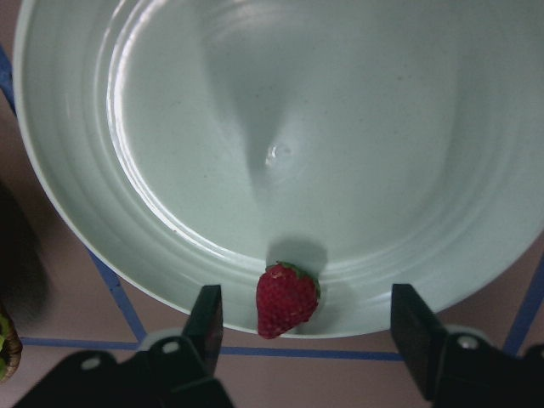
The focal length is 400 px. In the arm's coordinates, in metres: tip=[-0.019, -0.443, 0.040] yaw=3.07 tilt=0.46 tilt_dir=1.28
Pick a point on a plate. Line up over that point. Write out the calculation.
Plate: at (355, 142)
Going straight down, the gripper lands at: (312, 237)
Gap right in the image: about 0.015 m
Gap up in the image: about 0.051 m
Image right, in the arm's axes = (cos(yaw), sin(yaw)) = (cos(3.07), sin(3.07)) = (-0.997, 0.072)
Image up, in the arm's axes = (-sin(yaw), cos(yaw)) = (-0.072, -0.997)
Move = gap right * image right + gap up * image up = 0.015 * (-0.997, 0.072) + 0.051 * (-0.072, -0.997) = (-0.019, -0.050) m
Target = tip + move = (-0.019, -0.443) + (-0.019, -0.050) = (-0.038, -0.493) m
Distance to move = sqrt((-0.019)^2 + (-0.050)^2) = 0.053 m
Lined up before the move (within 0.02 m)? 0.053 >= 0.02, so no
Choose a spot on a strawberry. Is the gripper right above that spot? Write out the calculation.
Strawberry: at (287, 292)
Going straight down, the gripper lands at: (312, 237)
Gap right in the image: about -0.011 m
Gap up in the image: about -0.020 m
Image right, in the arm's axes = (cos(yaw), sin(yaw)) = (cos(3.07), sin(3.07)) = (-0.997, 0.072)
Image up, in the arm's axes = (-sin(yaw), cos(yaw)) = (-0.072, -0.997)
Move = gap right * image right + gap up * image up = -0.011 * (-0.997, 0.072) + (-0.020) * (-0.072, -0.997) = (0.012, 0.019) m
Target = tip + move = (-0.019, -0.443) + (0.012, 0.019) = (-0.007, -0.424) m
Distance to move = sqrt(0.012^2 + 0.019^2) = 0.022 m
Lined up (within 0.02 m)? 0.022 >= 0.02, so no
